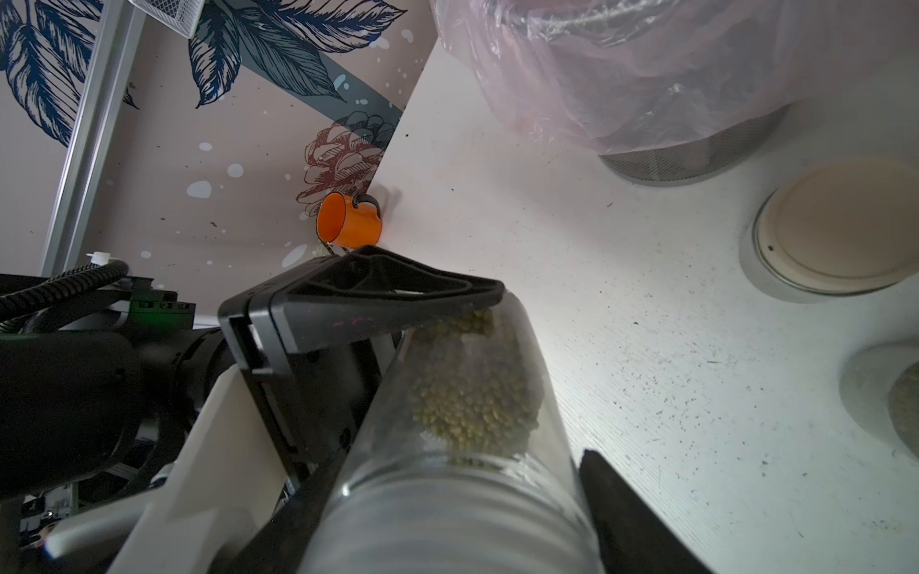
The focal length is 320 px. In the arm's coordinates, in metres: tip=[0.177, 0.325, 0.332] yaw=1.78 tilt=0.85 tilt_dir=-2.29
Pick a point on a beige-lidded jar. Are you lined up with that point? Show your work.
Beige-lidded jar: pixel (840, 228)
Spot straight below the gripper: (627, 380)
Gap right in the picture ≈ 0.143 m
Gap up in the picture ≈ 0.102 m
Picture right, in the arm's axes = (cos(yaw), sin(yaw)) = (cos(1.78), sin(1.78)) = (-0.208, 0.978)
Picture up, in the arm's axes = (-sin(yaw), cos(yaw)) = (-0.978, -0.208)
Move = gap right × picture right + gap up × picture up = 0.143 × (-0.208, 0.978) + 0.102 × (-0.978, -0.208) = (-0.130, 0.119) m
New position = tip + move = (0.177, 0.325) + (-0.130, 0.119) = (0.047, 0.444) m
Distance to move = √((-0.130)² + 0.119²) = 0.176 m
Lined up (within 0.02 m)? 0.176 ≥ 0.02, so no
